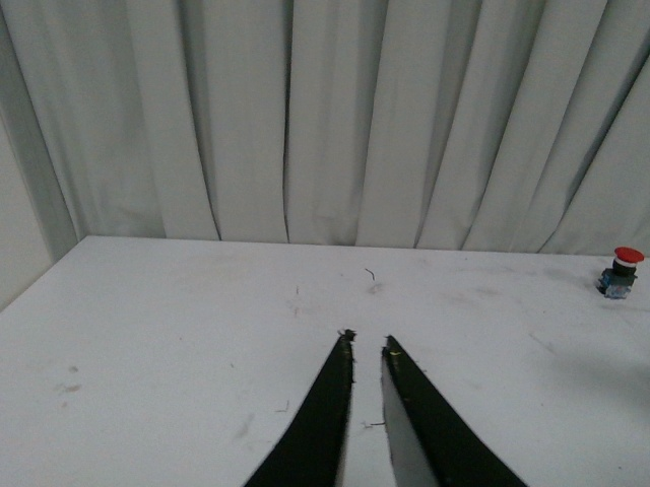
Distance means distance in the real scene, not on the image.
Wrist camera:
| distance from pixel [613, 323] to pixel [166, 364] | 61 centimetres |
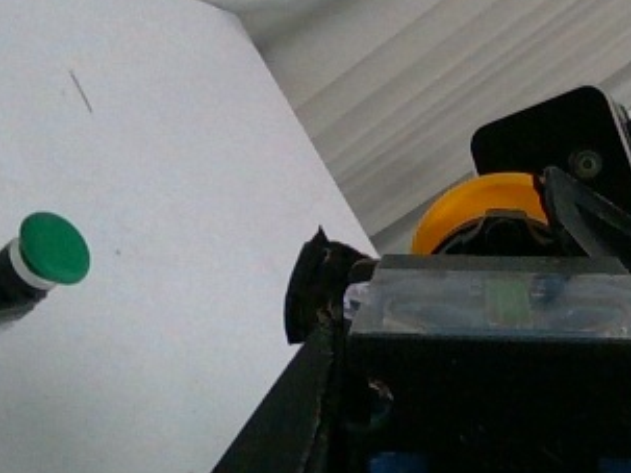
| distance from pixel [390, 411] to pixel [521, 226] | 8 centimetres |
